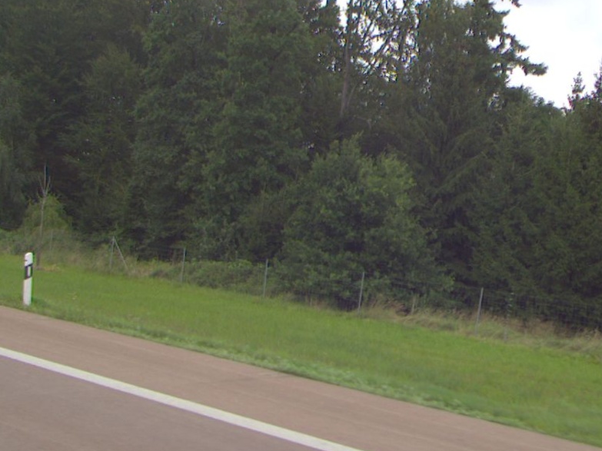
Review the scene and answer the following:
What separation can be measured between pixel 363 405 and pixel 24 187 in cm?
6276

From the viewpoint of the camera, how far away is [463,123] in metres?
44.3

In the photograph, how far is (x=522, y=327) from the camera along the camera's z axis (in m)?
35.0

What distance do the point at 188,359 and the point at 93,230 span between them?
2120 inches

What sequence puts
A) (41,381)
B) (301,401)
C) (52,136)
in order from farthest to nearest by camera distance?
(52,136)
(301,401)
(41,381)

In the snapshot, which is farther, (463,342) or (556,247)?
(556,247)

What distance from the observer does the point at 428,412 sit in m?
8.47

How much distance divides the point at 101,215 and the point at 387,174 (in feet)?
98.5

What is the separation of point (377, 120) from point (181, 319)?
31.2m

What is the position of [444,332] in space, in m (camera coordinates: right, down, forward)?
(5.28, 3.76, 27.17)

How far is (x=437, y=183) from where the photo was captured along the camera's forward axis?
44314mm

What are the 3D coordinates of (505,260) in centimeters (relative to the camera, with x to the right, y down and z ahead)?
(1017, 167, 3668)

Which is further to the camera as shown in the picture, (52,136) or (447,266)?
(52,136)

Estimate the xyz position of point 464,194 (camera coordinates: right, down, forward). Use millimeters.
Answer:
(9443, -1710, 42806)

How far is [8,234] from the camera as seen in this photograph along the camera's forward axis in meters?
55.8

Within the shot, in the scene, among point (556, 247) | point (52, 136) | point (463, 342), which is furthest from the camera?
point (52, 136)

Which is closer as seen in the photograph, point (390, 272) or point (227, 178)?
point (390, 272)

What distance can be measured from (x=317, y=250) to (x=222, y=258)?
9.80 metres

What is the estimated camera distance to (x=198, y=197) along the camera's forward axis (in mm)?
51004

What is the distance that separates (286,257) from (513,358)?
24507 mm

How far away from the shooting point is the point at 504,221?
39155 millimetres

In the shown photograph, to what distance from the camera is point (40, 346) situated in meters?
10.1

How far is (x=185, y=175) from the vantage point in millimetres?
54677
